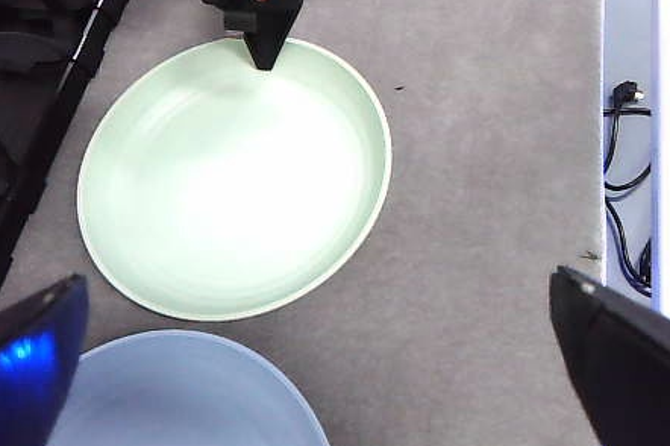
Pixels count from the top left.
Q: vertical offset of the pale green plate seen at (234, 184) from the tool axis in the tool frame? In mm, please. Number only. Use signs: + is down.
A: 104
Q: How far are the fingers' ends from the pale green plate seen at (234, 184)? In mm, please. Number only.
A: 329
